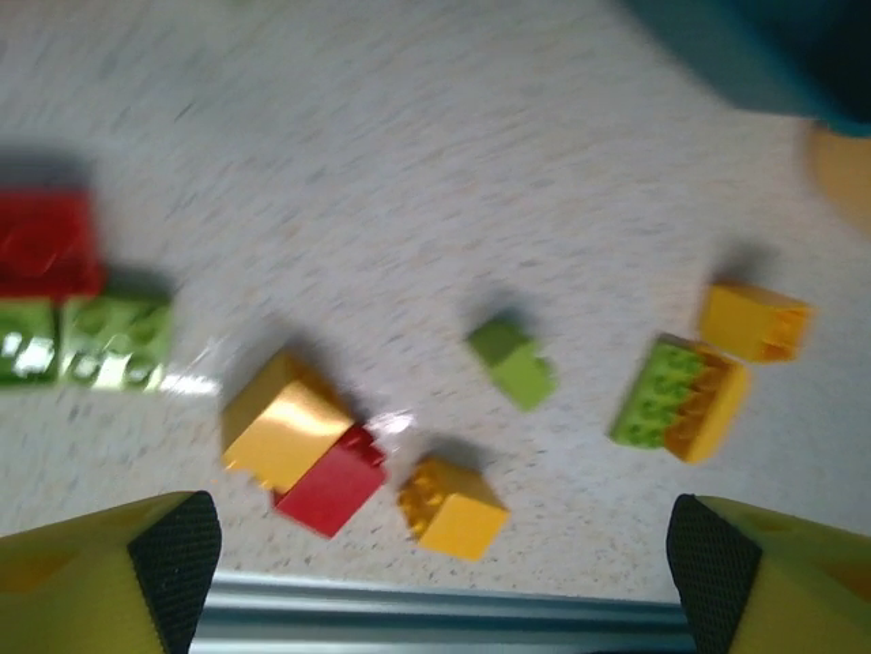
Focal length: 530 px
Prompt: To line up sideways with the red lego @ (346, 476), should the gripper move to the left or to the right?
Response: left

Prompt: If the robot picked up the red lego @ (346, 476), which way would it have to carry it in the image to reach the green brick @ (672, 367), down or up?
Response: up

Prompt: Should the green brick @ (672, 367) go left or right, in this view, to end up in line with the gripper?
Response: left

Prompt: In the frame, is the yellow lego @ (455, 514) to the right or to the left of the green brick @ (672, 367)?
Response: left

